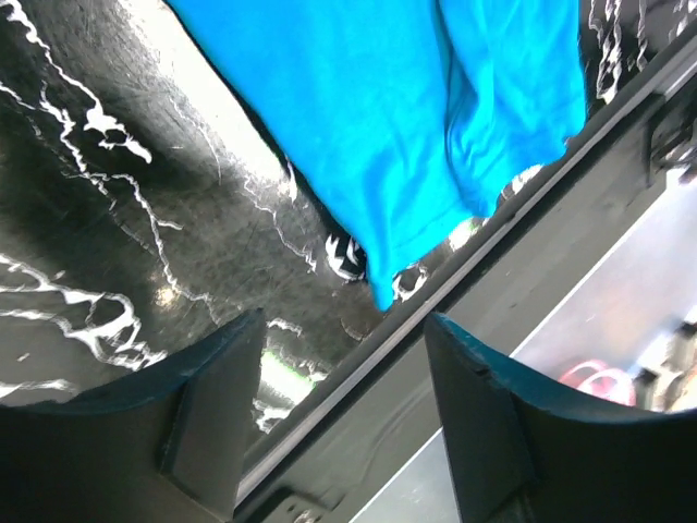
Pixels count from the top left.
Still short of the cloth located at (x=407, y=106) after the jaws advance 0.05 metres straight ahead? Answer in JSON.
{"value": true}

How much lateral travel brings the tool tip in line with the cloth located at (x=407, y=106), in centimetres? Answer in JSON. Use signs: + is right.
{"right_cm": 3.1}

